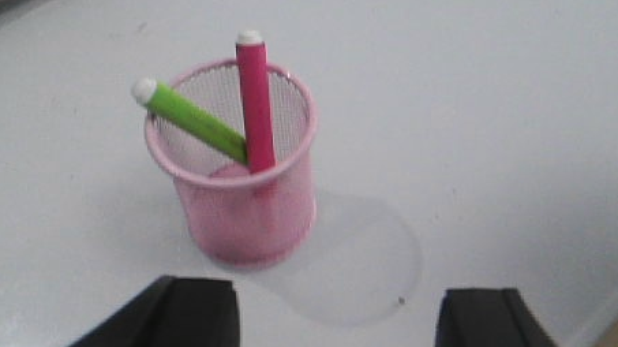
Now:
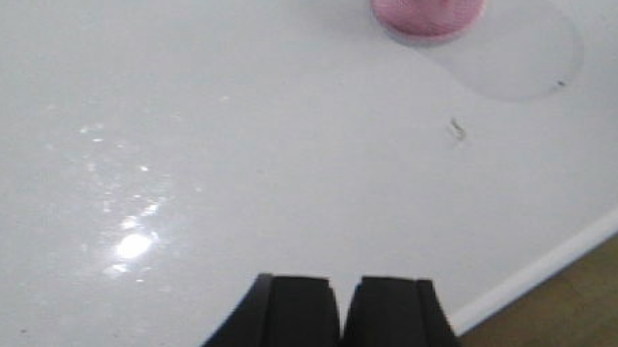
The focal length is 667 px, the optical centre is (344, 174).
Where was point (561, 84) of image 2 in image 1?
[401, 300]
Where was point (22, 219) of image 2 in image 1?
out of view
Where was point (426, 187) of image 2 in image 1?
out of view
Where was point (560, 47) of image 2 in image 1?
[396, 254]
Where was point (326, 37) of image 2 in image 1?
[142, 274]
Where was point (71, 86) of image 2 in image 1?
out of view
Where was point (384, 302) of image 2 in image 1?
on the gripper
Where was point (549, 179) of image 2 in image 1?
out of view
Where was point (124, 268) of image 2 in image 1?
out of view
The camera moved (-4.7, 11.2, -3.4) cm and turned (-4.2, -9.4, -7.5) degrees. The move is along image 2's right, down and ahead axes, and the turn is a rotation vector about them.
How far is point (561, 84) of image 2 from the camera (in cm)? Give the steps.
Same point in image 1: (401, 300)
Lens distortion: small
Corrected for the turn = (401, 300) rotated by (4.2, 9.4, 7.5) degrees = (498, 266)
Parallax in y = 266 - 84 = 182 px
Pixels from centre = 266 - 174 = 92 px
Depth = (focal length · move down - pixels from centre · move ahead) / parallax = (667 · 11.2 - 92 · (-3.4)) / 182 = (7470.4 - (-312.8)) / 182 = 7783.2 / 182 = 42.8 cm
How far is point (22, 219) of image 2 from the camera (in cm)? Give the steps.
Same point in image 1: out of view, so can't triangulate
Depth by eye ≈ 40.2 cm
